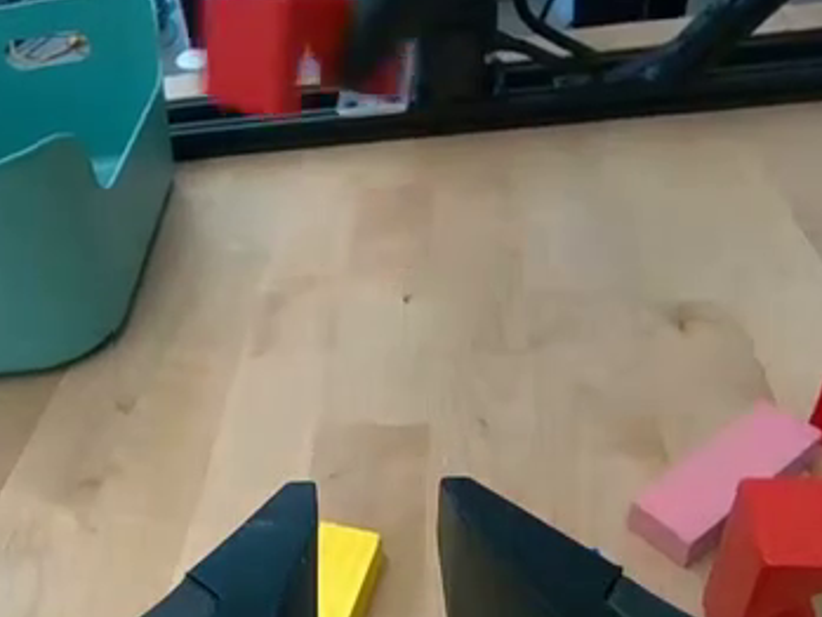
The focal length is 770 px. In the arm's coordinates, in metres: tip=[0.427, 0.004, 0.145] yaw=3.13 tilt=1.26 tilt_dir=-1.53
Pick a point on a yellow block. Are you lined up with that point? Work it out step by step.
Yellow block: pixel (352, 559)
Where the gripper would land if it went straight down: below the image
Gap right in the image ~ -0.015 m
Gap up in the image ~ 0.101 m
Image right, in the arm's axes = (cos(yaw), sin(yaw)) = (cos(3.13), sin(3.13)) = (-1.000, 0.012)
Image up, in the arm's axes = (-sin(yaw), cos(yaw)) = (-0.012, -1.000)
Move = gap right * image right + gap up * image up = -0.015 * (-1.000, 0.012) + 0.101 * (-0.012, -1.000) = (0.014, -0.101) m
Target = tip + move = (0.427, 0.004) + (0.014, -0.101) = (0.441, -0.097) m
Length of the move = sqrt(0.014**2 + (-0.101)**2) = 0.102 m
Lined up (within 0.02 m)? 0.102 >= 0.02, so no
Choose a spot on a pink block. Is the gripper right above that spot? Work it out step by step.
Pink block: pixel (764, 443)
Where the gripper would land if it went straight down: below the image
Gap right in the image ~ 0.137 m
Gap up in the image ~ 0.132 m
Image right, in the arm's axes = (cos(yaw), sin(yaw)) = (cos(3.13), sin(3.13)) = (-1.000, 0.012)
Image up, in the arm's axes = (-sin(yaw), cos(yaw)) = (-0.012, -1.000)
Move = gap right * image right + gap up * image up = 0.137 * (-1.000, 0.012) + 0.132 * (-0.012, -1.000) = (-0.139, -0.130) m
Target = tip + move = (0.427, 0.004) + (-0.139, -0.130) = (0.288, -0.126) m
Length of the move = sqrt((-0.139)**2 + (-0.130)**2) = 0.190 m
Lined up (within 0.02 m)? 0.190 >= 0.02, so no
